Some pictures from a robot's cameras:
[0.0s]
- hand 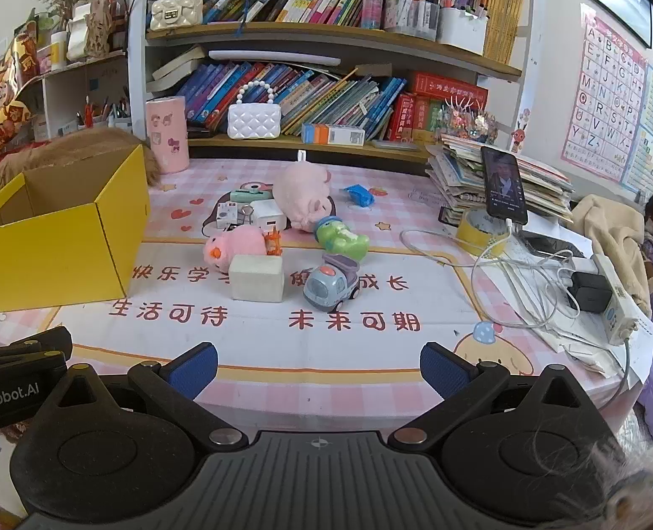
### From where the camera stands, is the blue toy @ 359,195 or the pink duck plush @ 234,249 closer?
The pink duck plush

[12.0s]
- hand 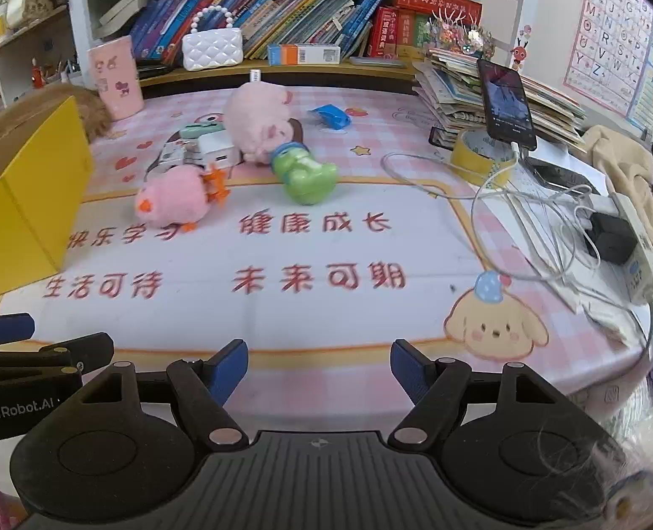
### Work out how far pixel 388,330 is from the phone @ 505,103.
~36.2 cm

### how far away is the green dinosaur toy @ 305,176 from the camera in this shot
~27.2 cm

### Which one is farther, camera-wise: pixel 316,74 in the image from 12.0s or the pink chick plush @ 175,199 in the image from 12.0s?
Pixel 316,74 in the image from 12.0s

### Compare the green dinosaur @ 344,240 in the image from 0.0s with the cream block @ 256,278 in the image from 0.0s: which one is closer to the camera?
The cream block

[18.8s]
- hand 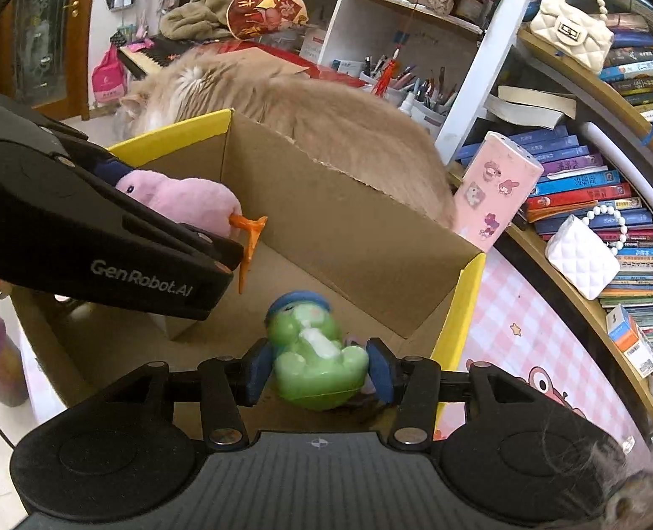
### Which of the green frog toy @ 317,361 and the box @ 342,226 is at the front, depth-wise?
The green frog toy

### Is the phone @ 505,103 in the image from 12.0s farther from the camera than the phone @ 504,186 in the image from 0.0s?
No

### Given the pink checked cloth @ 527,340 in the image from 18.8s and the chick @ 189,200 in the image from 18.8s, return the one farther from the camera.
The pink checked cloth

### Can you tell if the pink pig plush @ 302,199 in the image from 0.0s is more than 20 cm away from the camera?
Yes

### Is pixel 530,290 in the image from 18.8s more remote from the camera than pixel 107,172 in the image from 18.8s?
Yes

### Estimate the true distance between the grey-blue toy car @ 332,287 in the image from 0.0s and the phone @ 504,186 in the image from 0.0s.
~36.7 cm

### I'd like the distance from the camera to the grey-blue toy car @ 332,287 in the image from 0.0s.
~30.5 cm

